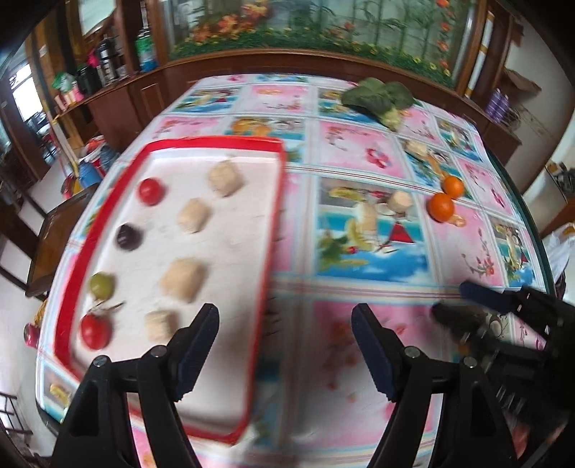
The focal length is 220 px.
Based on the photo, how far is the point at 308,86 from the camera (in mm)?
380

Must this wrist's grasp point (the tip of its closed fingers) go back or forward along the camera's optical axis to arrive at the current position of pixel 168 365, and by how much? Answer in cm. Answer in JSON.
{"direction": "back", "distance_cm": 6.5}

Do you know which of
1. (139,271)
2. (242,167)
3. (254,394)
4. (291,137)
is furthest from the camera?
(291,137)

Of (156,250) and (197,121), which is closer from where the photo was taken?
(156,250)

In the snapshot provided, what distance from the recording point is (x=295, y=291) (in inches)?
7.05

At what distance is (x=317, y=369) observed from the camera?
0.483 ft

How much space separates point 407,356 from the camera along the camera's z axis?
68 mm

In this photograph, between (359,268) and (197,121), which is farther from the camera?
(197,121)

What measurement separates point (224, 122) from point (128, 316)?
0.312 metres

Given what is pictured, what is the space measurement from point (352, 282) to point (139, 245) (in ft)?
0.688

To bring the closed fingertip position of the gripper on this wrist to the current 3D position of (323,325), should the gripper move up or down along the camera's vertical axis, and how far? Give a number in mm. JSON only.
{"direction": "down", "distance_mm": 27}

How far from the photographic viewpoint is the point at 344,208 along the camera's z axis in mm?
224

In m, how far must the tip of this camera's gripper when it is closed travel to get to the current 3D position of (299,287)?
0.052

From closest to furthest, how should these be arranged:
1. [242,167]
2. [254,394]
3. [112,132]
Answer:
[254,394] < [242,167] < [112,132]

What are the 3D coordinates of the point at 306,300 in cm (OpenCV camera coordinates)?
(1.8, 4.3, 17.5)

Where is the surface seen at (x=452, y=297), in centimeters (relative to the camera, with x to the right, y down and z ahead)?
(17.3, 5.1, 17.5)

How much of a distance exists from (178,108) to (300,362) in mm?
463

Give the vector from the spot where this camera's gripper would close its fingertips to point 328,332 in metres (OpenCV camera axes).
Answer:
(0.035, 0.031, 0.032)

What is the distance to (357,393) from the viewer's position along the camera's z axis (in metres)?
0.136

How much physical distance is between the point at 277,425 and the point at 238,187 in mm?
228

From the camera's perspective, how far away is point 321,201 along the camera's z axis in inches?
8.96

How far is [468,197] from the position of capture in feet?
0.824

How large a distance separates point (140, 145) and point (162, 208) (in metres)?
0.165

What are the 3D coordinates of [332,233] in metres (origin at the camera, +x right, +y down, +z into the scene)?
(0.046, -0.013, 0.208)

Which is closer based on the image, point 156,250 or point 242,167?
point 156,250

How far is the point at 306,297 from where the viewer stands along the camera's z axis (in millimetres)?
177

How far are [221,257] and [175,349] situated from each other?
121 millimetres
